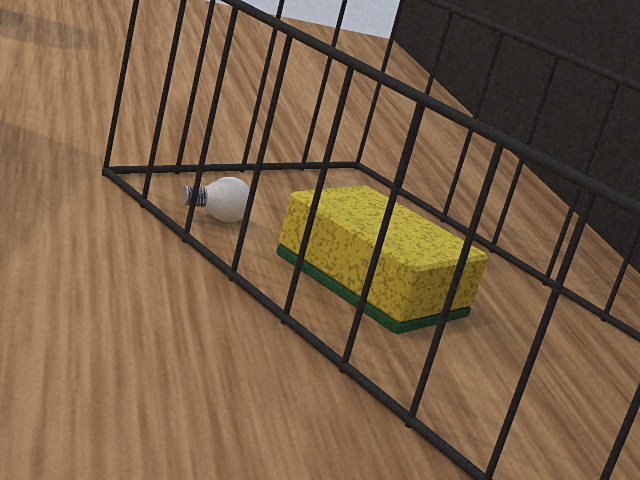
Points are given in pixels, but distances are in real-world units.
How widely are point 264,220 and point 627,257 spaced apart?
0.695ft

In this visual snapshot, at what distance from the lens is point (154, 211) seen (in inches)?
23.61

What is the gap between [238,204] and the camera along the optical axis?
1.997 ft

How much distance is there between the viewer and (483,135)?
417mm

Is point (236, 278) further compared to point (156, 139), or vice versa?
point (156, 139)

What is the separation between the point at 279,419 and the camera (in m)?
0.441

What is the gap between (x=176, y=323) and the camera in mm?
495

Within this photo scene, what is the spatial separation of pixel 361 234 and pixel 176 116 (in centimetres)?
28.1

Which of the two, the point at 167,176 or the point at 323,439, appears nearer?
the point at 323,439

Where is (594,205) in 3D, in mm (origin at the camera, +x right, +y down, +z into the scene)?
(202, -25, 788)

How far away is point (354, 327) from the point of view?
0.482 m

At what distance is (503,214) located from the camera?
0.676 metres

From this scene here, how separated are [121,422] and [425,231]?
0.227 meters

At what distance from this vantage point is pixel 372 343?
0.526 m

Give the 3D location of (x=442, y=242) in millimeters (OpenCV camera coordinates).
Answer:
(65, 1, 569)

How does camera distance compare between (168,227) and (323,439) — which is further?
(168,227)

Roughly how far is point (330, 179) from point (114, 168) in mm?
163
